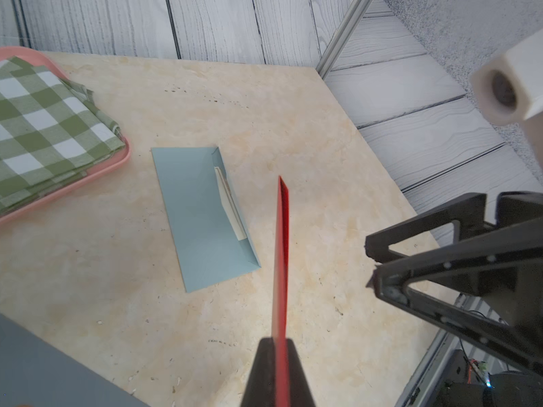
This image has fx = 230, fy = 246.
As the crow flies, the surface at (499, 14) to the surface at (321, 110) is 36.4 centimetres.
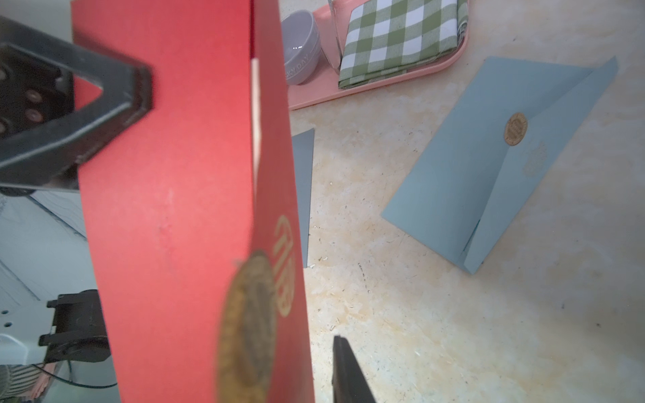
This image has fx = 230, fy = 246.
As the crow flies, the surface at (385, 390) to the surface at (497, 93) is 31.9 centimetres.
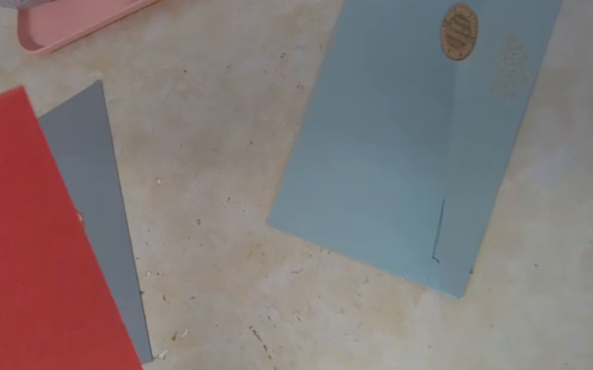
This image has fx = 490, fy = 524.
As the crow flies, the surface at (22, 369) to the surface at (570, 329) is 24.6 centimetres.
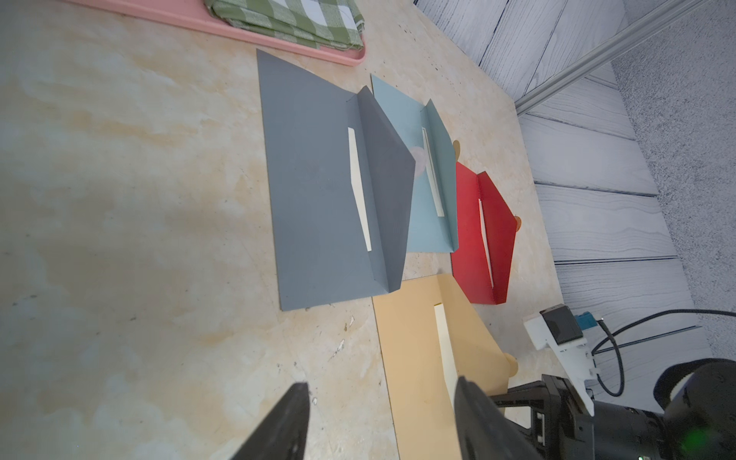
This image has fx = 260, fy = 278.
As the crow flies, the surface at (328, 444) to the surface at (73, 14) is 30.8 centimetres.
